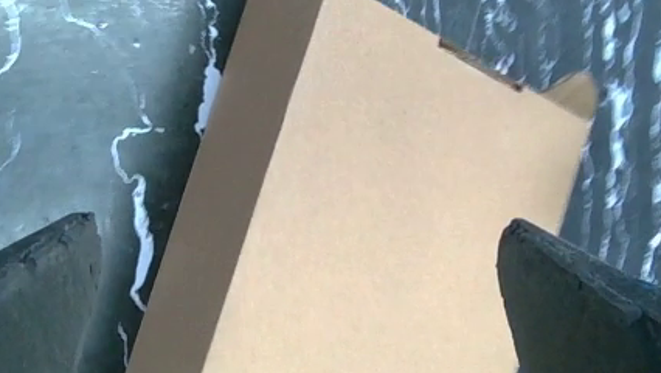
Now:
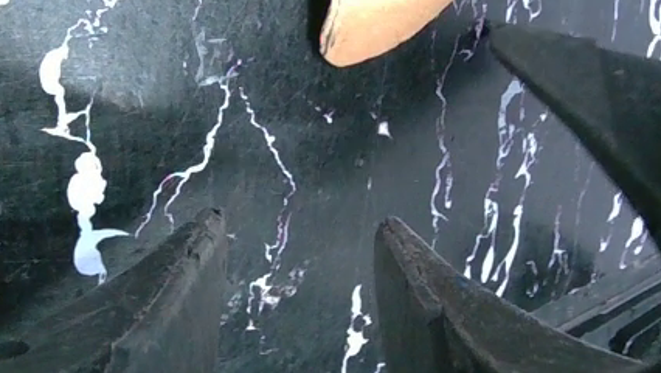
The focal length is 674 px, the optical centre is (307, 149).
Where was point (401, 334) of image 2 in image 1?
on the gripper
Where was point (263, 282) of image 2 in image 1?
out of view
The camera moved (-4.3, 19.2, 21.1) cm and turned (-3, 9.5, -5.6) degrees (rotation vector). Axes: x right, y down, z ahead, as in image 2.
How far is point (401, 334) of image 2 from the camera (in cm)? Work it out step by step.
Same point in image 1: it moves with the camera, so can't triangulate
Estimated depth ≈ 10.5 cm
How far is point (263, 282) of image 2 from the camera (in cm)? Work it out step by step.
Same point in image 1: out of view, so can't triangulate
Estimated depth ≈ 19.0 cm
